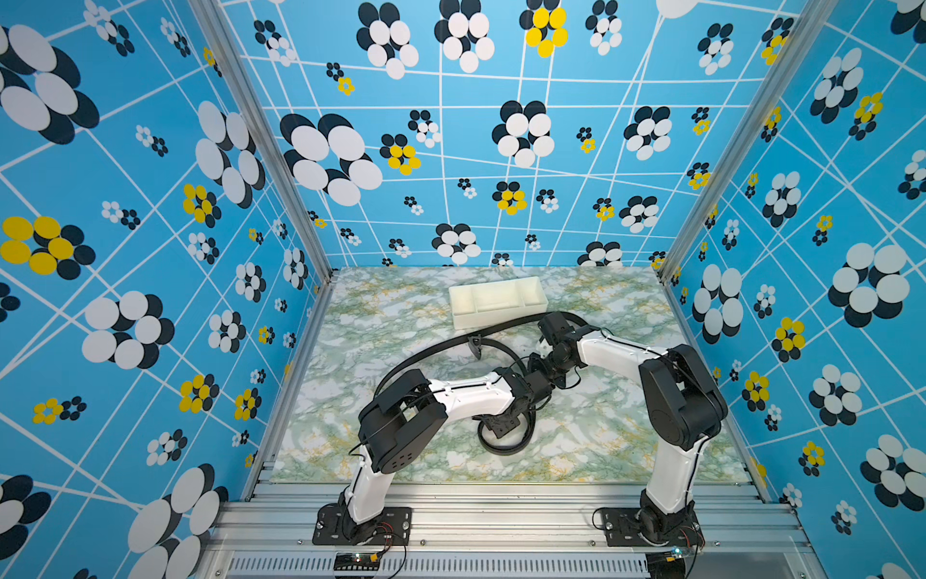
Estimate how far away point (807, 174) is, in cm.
73.5
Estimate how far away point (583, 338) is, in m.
0.703
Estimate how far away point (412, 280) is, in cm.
121.7
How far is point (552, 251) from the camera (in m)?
1.212
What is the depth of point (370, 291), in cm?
118.4
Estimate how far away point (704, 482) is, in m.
0.819
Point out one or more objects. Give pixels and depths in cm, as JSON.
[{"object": "aluminium front frame rail", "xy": [465, 531], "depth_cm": 75.0}]
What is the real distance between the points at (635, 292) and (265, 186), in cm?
114.4
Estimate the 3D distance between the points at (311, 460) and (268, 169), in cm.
74.3
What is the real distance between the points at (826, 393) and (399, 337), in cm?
99.1
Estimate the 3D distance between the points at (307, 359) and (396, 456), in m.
0.676
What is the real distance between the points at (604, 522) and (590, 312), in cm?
58.0
